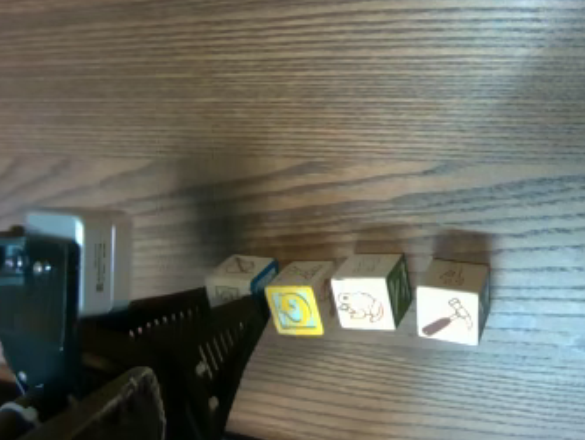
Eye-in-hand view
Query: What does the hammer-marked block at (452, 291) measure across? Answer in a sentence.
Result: It measures about 3.3cm.
